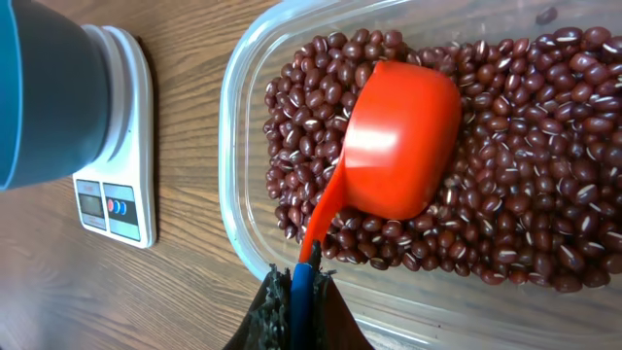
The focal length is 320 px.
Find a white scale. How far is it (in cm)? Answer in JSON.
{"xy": [113, 183], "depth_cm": 31.8}
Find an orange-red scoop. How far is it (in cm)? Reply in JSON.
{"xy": [404, 120], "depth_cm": 10.4}
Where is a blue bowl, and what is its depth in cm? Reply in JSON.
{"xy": [54, 93], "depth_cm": 22.9}
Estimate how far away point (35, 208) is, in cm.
53.4
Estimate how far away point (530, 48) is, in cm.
11.0
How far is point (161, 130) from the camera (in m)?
0.30
